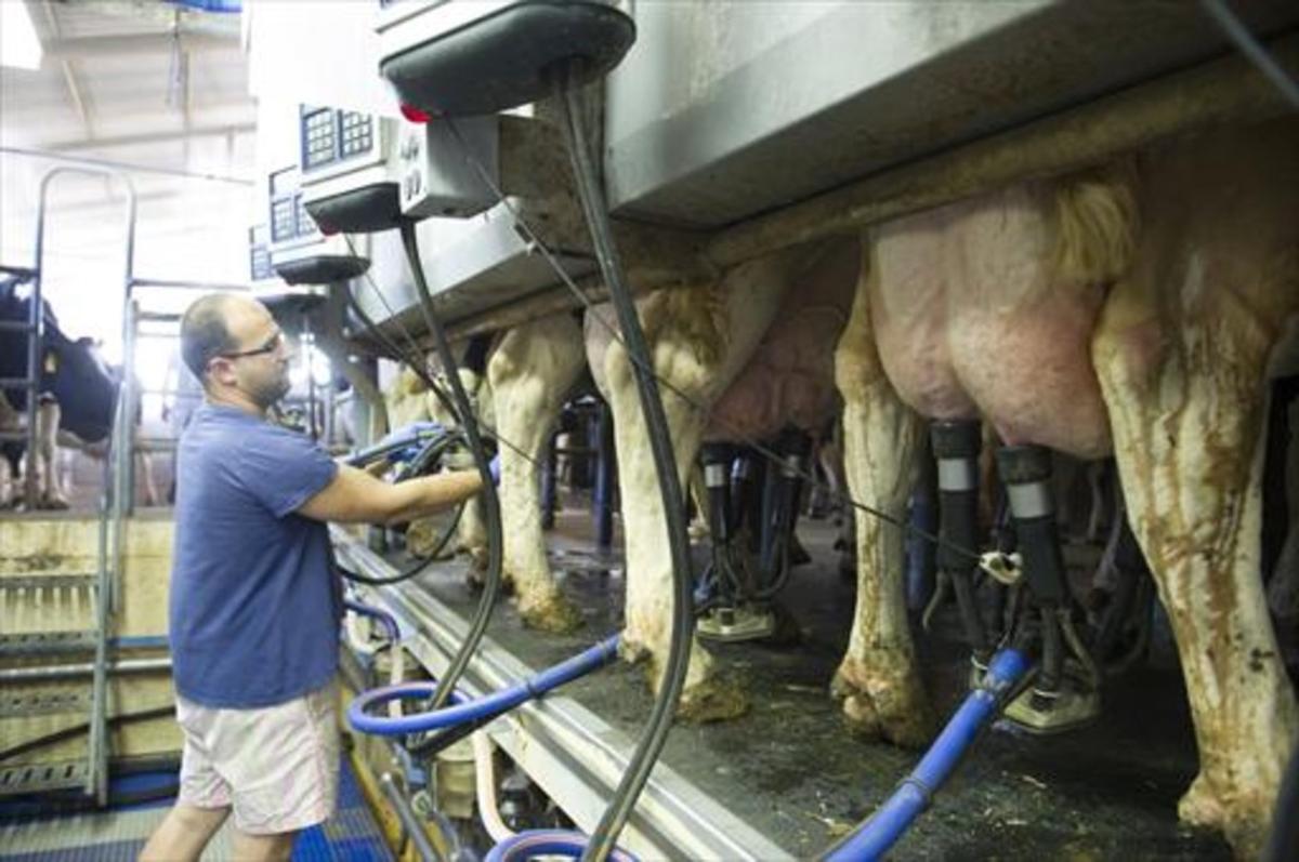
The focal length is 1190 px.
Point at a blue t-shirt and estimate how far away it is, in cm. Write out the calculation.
Pixel: (251, 564)
Edge pixels: (240, 410), (256, 704)
Span in the image = sqrt((256 - 240)^2 + (704 - 410)^2) = 294 px
Actual span ≈ 66.2 cm
Distance = focal length * actual span / span in the image = 1190 * 66.2 / 294 = 268.0 cm
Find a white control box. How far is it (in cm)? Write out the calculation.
Pixel: (448, 167)
Edge pixels: (402, 201), (499, 130)
Span in the image = sqrt((499 - 402)^2 + (201 - 130)^2) = 120 px
Actual span ≈ 21.5 cm
Distance = focal length * actual span / span in the image = 1190 * 21.5 / 120 = 213.2 cm
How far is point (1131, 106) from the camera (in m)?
1.665
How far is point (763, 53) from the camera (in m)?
1.811
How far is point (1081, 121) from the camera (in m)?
1.719
